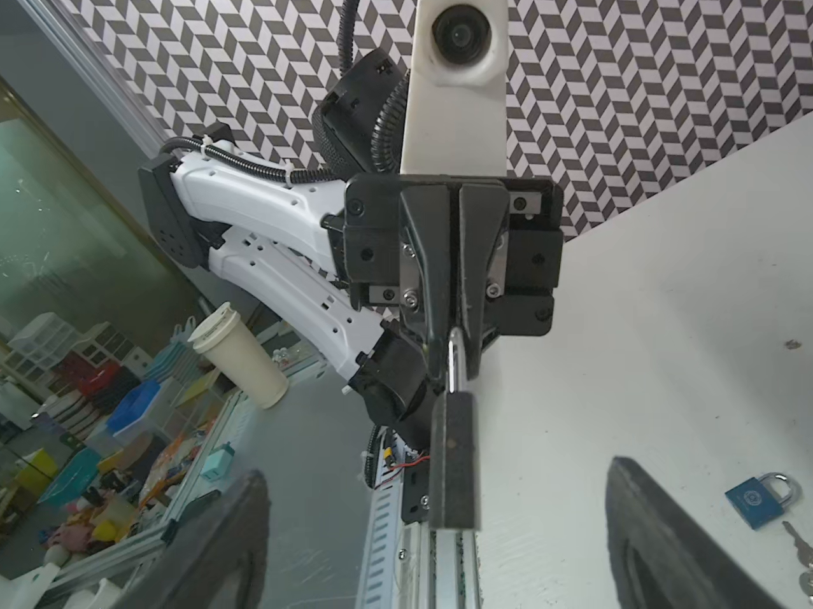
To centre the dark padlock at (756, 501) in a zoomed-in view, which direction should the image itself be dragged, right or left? left
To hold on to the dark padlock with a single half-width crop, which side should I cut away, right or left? left
